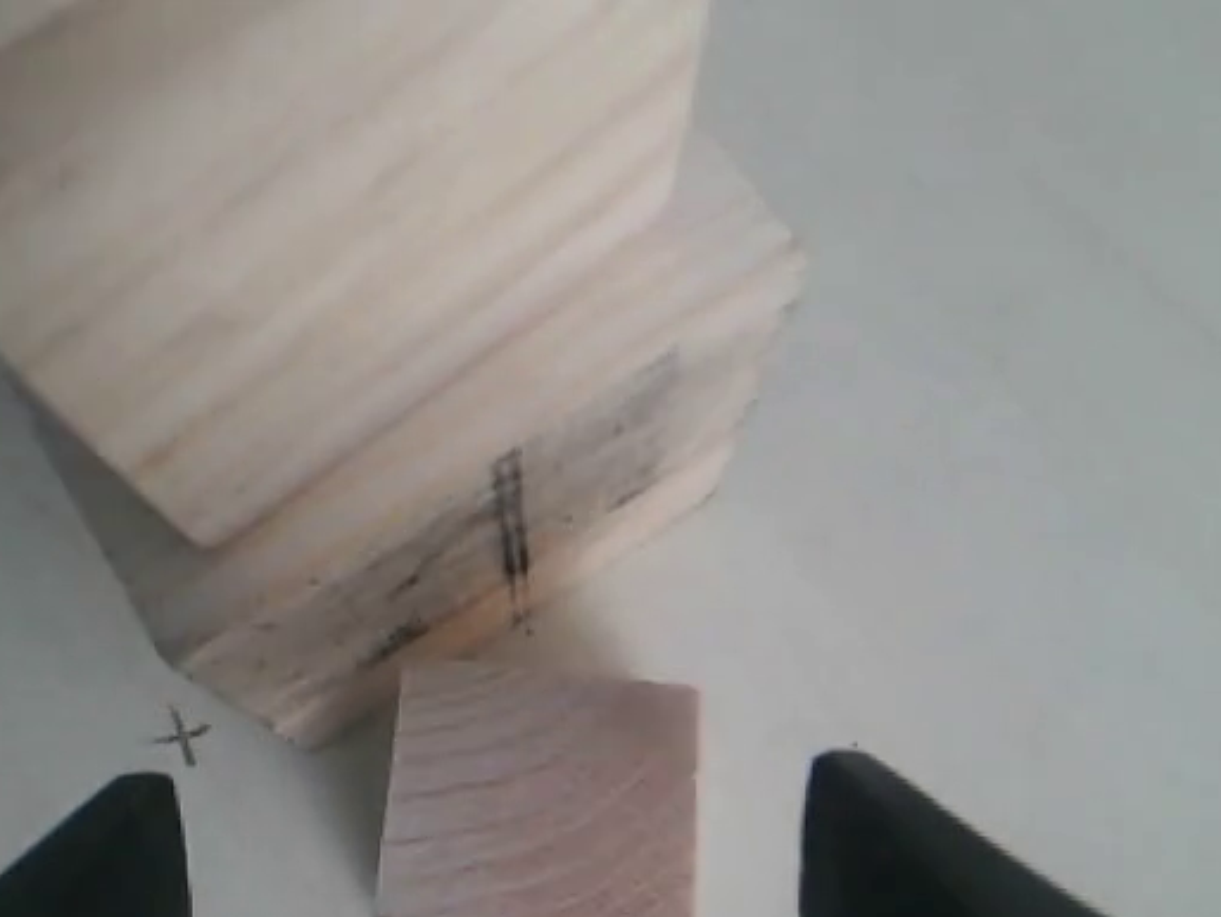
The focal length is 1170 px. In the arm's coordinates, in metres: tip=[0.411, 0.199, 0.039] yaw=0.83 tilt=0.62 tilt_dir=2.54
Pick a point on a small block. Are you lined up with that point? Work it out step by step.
Small block: pixel (538, 832)
Spot straight below the gripper: (500, 848)
Offset right in the picture ≈ 0.004 m
Offset up in the picture ≈ 0.001 m
Picture right, in the arm's axes = (cos(yaw), sin(yaw)) = (cos(0.83), sin(0.83)) = (0.675, 0.738)
Picture up, in the arm's axes = (-sin(yaw), cos(yaw)) = (-0.738, 0.675)
Move = offset right × picture right + offset up × picture up = 0.004 × (0.675, 0.738) + 0.001 × (-0.738, 0.675) = (0.002, 0.004) m
New position = tip + move = (0.411, 0.199) + (0.002, 0.004) = (0.413, 0.203) m
Distance to move = √(0.002² + 0.004²) = 0.004 m
Lined up (within 0.02 m)? 0.004 < 0.02, so yes
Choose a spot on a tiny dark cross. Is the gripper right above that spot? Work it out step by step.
Tiny dark cross: pixel (184, 735)
Spot straight below the gripper: (500, 848)
Offset right in the picture ≈ -0.053 m
Offset up in the picture ≈ 0.015 m
Picture right, in the arm's axes = (cos(yaw), sin(yaw)) = (cos(0.83), sin(0.83)) = (0.675, 0.738)
Picture up, in the arm's axes = (-sin(yaw), cos(yaw)) = (-0.738, 0.675)
Move = offset right × picture right + offset up × picture up = -0.053 × (0.675, 0.738) + 0.015 × (-0.738, 0.675) = (-0.047, -0.029) m
New position = tip + move = (0.411, 0.199) + (-0.047, -0.029) = (0.364, 0.170) m
Distance to move = √((-0.047)² + (-0.029)²) = 0.055 m
Lined up (within 0.02 m)? 0.055 ≥ 0.02, so no
